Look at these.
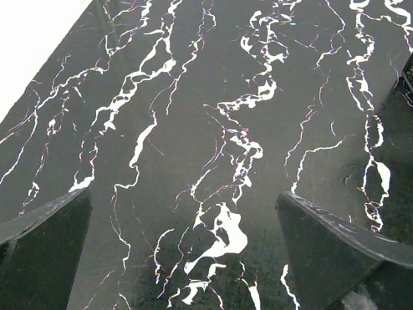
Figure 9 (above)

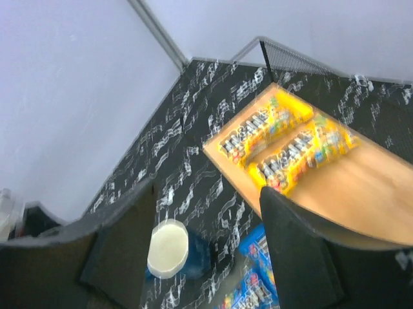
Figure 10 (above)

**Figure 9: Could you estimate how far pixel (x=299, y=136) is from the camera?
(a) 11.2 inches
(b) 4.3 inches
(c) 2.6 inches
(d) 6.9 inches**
(a)

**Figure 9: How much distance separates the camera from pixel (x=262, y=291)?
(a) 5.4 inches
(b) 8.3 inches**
(b)

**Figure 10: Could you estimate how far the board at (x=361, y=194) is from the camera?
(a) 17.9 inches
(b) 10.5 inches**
(b)

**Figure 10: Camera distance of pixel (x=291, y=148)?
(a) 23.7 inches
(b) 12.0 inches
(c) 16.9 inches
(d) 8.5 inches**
(b)

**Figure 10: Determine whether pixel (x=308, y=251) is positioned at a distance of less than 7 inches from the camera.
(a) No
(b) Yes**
(b)

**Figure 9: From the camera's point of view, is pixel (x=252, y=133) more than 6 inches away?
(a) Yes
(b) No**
(a)

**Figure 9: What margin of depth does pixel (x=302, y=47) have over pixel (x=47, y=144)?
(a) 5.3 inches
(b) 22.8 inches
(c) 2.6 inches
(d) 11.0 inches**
(c)

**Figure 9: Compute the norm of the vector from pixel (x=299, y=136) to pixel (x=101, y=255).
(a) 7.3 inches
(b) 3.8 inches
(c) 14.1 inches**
(a)

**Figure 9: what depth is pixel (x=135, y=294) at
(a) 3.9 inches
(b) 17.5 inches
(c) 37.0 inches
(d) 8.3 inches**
(d)

